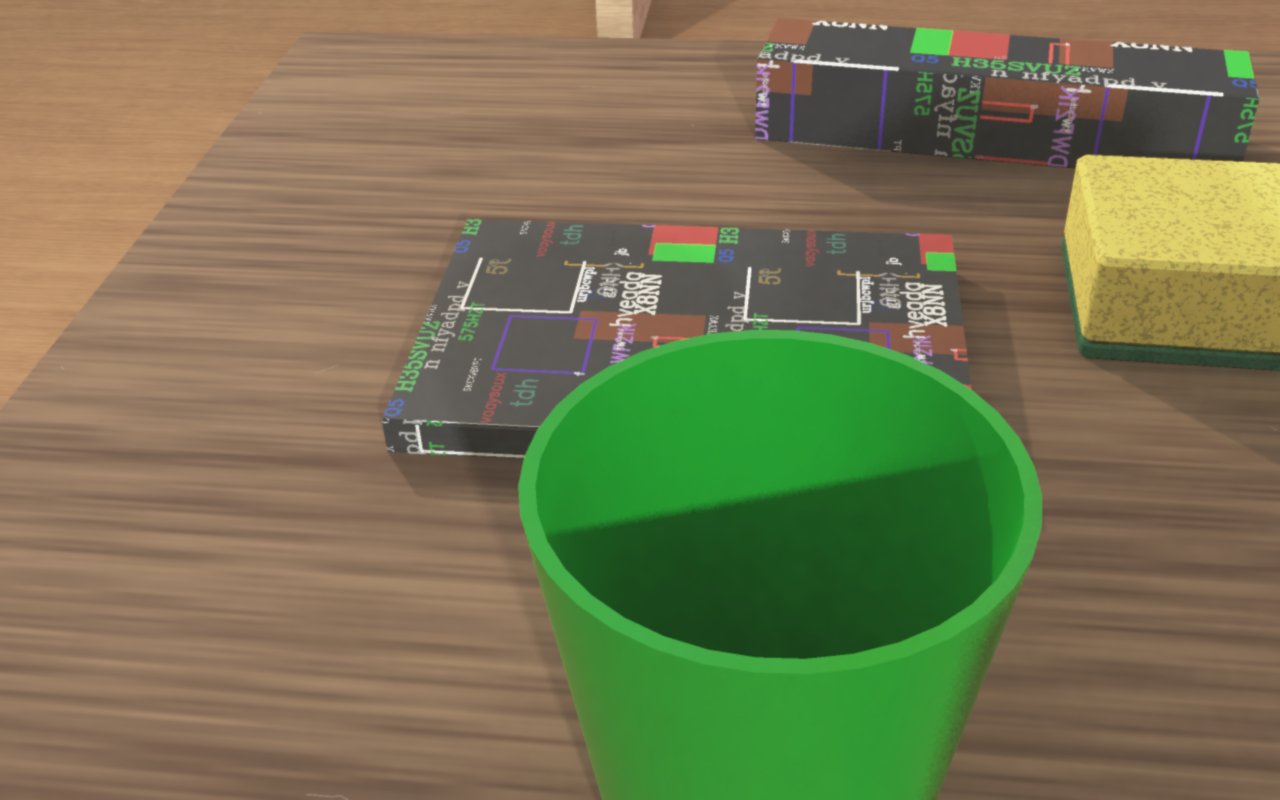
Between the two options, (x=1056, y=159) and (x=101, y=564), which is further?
(x=1056, y=159)

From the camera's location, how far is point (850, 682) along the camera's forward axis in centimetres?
20.8

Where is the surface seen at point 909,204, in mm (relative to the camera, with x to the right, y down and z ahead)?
(106, -77, 536)

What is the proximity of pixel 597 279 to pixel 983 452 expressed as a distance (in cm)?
24.0

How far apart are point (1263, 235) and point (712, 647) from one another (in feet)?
0.809

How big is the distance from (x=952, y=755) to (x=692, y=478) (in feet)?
0.253

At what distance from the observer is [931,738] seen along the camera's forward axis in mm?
234

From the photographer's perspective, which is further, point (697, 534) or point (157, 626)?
point (157, 626)

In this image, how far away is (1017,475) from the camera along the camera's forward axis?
0.241m

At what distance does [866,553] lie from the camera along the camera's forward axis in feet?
0.960

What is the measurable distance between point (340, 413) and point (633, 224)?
150 millimetres

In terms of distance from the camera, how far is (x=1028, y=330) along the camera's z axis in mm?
465

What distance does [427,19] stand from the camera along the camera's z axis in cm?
295.2

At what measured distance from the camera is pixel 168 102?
265.3 centimetres

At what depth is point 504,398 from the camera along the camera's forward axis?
0.422 metres

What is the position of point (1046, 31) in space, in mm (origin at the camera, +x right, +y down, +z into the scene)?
(838, -760, 2802)

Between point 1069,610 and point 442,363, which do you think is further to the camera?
point 442,363
